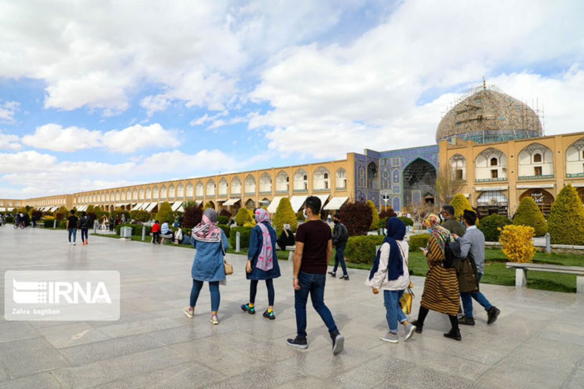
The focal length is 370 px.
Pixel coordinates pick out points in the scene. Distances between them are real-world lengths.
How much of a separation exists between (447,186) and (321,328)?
31304 mm

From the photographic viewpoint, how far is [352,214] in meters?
13.0

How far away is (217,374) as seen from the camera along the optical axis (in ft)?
9.09

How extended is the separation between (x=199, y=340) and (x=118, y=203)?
241 feet

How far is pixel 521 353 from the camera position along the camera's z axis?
10.8 feet

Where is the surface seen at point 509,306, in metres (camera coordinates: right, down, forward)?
(2.95, 1.52, 5.07)

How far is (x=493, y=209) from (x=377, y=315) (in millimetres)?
32701

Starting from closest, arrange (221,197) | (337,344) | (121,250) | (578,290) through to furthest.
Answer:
(337,344) → (578,290) → (121,250) → (221,197)

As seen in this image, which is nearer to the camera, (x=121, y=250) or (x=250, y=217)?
(x=121, y=250)

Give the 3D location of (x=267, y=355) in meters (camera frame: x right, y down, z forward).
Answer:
(-0.20, 1.37, 3.17)

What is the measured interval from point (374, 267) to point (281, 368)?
1.33 m

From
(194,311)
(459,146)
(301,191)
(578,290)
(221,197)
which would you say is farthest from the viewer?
(221,197)

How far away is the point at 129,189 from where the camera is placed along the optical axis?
221 feet

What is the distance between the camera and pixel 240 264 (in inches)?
368

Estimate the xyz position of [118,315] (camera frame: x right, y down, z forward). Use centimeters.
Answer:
(-200, 140, 431)

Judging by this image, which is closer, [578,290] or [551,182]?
[578,290]

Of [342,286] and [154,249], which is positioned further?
[154,249]

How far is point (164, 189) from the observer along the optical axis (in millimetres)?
59594

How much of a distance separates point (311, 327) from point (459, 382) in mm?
1698

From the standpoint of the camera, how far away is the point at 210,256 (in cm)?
410

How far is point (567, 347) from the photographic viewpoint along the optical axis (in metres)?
3.44

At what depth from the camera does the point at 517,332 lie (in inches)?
153

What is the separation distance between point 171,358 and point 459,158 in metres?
36.3
